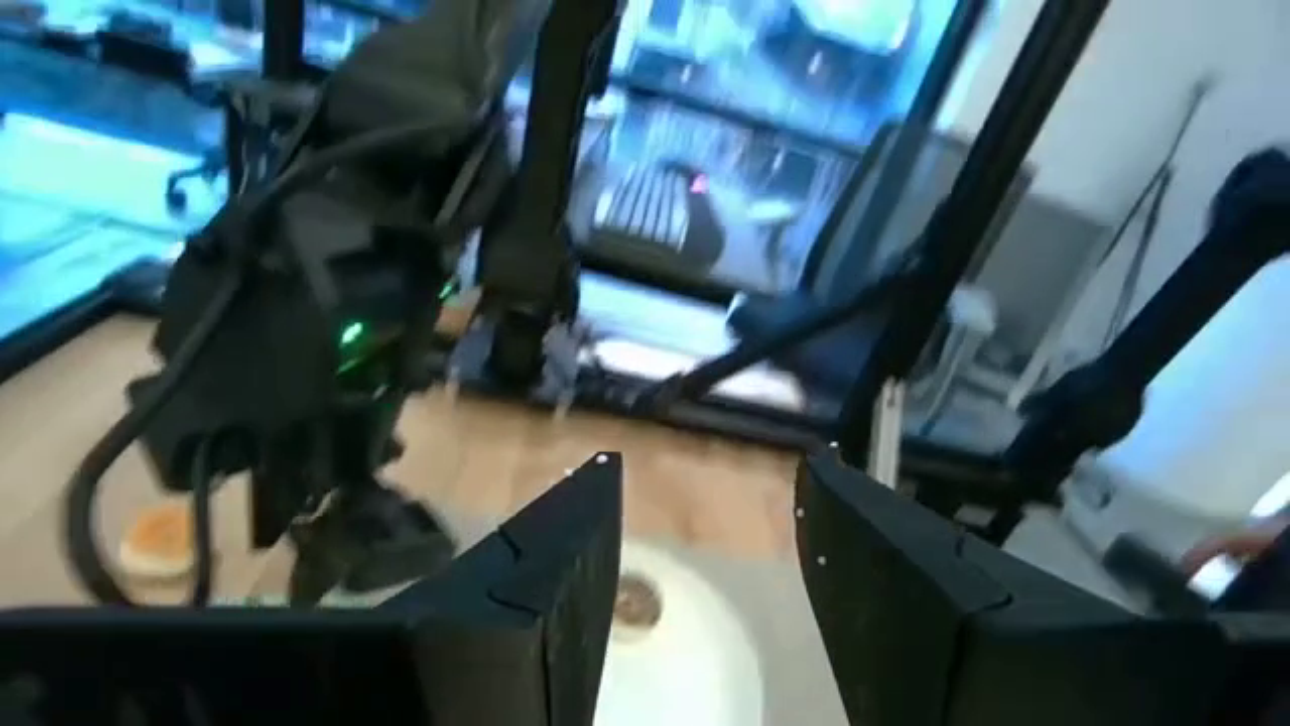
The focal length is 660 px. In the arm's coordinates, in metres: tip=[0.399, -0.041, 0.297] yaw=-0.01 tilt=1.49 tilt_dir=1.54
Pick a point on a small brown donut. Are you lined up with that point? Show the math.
Small brown donut: at (635, 601)
Going straight down, the gripper lands: below the image
Error right in the image ~ 0.057 m
Error up in the image ~ 0.250 m
Image right, in the arm's axes = (cos(yaw), sin(yaw)) = (cos(-0.01), sin(-0.01)) = (1.000, -0.010)
Image up, in the arm's axes = (-sin(yaw), cos(yaw)) = (0.010, 1.000)
Move = error right * image right + error up * image up = 0.057 * (1.000, -0.010) + 0.250 * (0.010, 1.000) = (0.060, 0.249) m
Goal = tip + move = (0.399, -0.041) + (0.060, 0.249) = (0.459, 0.208) m
Distance to move = sqrt(0.060**2 + 0.249**2) = 0.256 m
Lined up (within 0.02 m)? 0.256 >= 0.02, so no
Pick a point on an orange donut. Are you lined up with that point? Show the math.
Orange donut: at (156, 535)
Going straight down, the gripper lands: below the image
Error right in the image ~ -0.246 m
Error up in the image ~ 0.225 m
Image right, in the arm's axes = (cos(yaw), sin(yaw)) = (cos(-0.01), sin(-0.01)) = (1.000, -0.010)
Image up, in the arm's axes = (-sin(yaw), cos(yaw)) = (0.010, 1.000)
Move = error right * image right + error up * image up = -0.246 * (1.000, -0.010) + 0.225 * (0.010, 1.000) = (-0.244, 0.227) m
Goal = tip + move = (0.399, -0.041) + (-0.244, 0.227) = (0.155, 0.186) m
Distance to move = sqrt((-0.244)**2 + 0.227**2) = 0.333 m
Lined up (within 0.02 m)? 0.333 >= 0.02, so no
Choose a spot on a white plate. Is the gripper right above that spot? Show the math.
White plate: at (704, 650)
Going straight down, the gripper lands: below the image
Error right in the image ~ 0.110 m
Error up in the image ~ 0.232 m
Image right, in the arm's axes = (cos(yaw), sin(yaw)) = (cos(-0.01), sin(-0.01)) = (1.000, -0.010)
Image up, in the arm's axes = (-sin(yaw), cos(yaw)) = (0.010, 1.000)
Move = error right * image right + error up * image up = 0.110 * (1.000, -0.010) + 0.232 * (0.010, 1.000) = (0.112, 0.231) m
Goal = tip + move = (0.399, -0.041) + (0.112, 0.231) = (0.511, 0.190) m
Distance to move = sqrt(0.112**2 + 0.231**2) = 0.257 m
Lined up (within 0.02 m)? 0.257 >= 0.02, so no
